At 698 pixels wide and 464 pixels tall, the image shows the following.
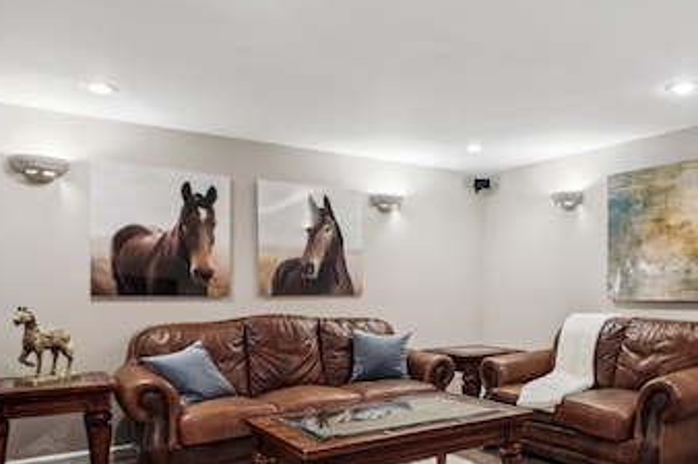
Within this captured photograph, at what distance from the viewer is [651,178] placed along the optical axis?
13.7 feet

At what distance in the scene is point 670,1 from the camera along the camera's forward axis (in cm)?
235

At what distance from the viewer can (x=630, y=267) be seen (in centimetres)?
427

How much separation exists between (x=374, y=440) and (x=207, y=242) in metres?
2.50

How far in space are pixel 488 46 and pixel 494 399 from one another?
7.66ft

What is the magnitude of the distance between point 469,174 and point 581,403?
3.02 meters

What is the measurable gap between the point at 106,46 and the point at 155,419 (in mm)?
1916

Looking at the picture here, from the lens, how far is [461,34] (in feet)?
9.25

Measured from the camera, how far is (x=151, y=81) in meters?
3.70

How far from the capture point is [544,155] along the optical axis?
16.7ft

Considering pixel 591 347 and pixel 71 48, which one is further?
pixel 591 347

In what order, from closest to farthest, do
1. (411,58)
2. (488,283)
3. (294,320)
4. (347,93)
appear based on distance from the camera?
(411,58) < (347,93) < (294,320) < (488,283)

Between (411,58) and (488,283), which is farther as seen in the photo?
(488,283)

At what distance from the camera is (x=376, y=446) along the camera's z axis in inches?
101

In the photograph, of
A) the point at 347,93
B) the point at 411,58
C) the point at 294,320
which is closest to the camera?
the point at 411,58

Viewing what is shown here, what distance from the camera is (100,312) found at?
4.34 meters

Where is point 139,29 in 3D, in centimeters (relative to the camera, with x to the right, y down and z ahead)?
(-89, -88, 302)

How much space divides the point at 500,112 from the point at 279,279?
214cm

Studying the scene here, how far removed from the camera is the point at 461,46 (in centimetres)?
296

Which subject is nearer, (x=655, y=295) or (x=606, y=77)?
(x=606, y=77)

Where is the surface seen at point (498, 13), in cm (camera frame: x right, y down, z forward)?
(65, -93, 259)

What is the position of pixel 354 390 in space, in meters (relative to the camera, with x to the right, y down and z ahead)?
(0.05, 1.12, 4.14)

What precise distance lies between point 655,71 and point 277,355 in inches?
123
